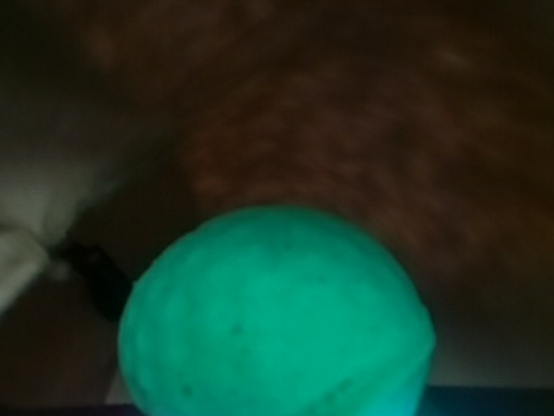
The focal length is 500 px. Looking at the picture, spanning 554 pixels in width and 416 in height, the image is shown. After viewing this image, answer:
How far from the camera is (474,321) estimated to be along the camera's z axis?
0.10 meters

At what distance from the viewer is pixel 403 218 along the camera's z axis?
0.11 metres

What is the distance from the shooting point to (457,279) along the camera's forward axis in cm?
11.0

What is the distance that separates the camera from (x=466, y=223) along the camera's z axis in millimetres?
110

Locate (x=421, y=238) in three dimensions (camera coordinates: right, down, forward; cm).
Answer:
(3.3, 0.7, 11.3)

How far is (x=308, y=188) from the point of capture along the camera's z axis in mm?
109

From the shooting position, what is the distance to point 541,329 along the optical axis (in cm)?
10.1

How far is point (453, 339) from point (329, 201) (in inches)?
1.55

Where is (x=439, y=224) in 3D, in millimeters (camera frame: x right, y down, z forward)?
(36, 4, 111)

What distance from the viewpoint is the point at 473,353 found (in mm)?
100

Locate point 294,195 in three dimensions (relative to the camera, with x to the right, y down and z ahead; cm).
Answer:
(0.4, -0.3, 11.0)

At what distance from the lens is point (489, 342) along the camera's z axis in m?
0.10

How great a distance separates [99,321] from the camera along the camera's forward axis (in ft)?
0.37
